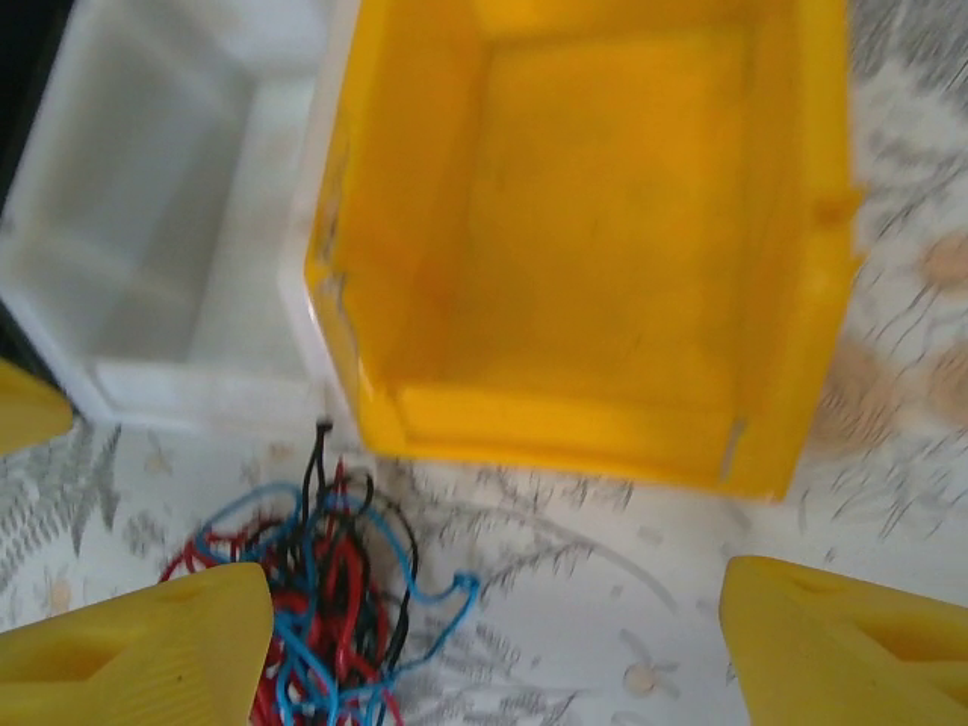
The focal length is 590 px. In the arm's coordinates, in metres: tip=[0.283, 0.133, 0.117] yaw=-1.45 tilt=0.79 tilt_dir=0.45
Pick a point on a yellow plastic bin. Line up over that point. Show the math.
Yellow plastic bin: pixel (580, 263)
Spot straight below the gripper: (593, 564)
Error right in the picture ≈ 0.003 m
Error up in the picture ≈ 0.101 m
Picture right, in the arm's axes = (cos(yaw), sin(yaw)) = (cos(-1.45), sin(-1.45)) = (0.121, -0.993)
Picture up, in the arm's axes = (-sin(yaw), cos(yaw)) = (0.993, 0.121)
Move = error right × picture right + error up × picture up = 0.003 × (0.121, -0.993) + 0.101 × (0.993, 0.121) = (0.101, 0.009) m
Target = tip + move = (0.283, 0.133) + (0.101, 0.009) = (0.384, 0.142) m
Length of the move = √(0.101² + 0.009²) = 0.101 m
Lined up before the move (within 0.02 m)? 0.101 ≥ 0.02, so no
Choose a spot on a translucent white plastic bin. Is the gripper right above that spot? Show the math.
Translucent white plastic bin: pixel (159, 212)
Spot straight below the gripper: (593, 564)
Error right in the picture ≈ -0.165 m
Error up in the picture ≈ 0.139 m
Picture right, in the arm's axes = (cos(yaw), sin(yaw)) = (cos(-1.45), sin(-1.45)) = (0.121, -0.993)
Picture up, in the arm's axes = (-sin(yaw), cos(yaw)) = (0.993, 0.121)
Move = error right × picture right + error up × picture up = -0.165 × (0.121, -0.993) + 0.139 × (0.993, 0.121) = (0.118, 0.181) m
Target = tip + move = (0.283, 0.133) + (0.118, 0.181) = (0.401, 0.314) m
Length of the move = √(0.118² + 0.181²) = 0.216 m
Lined up (within 0.02 m)? 0.216 ≥ 0.02, so no
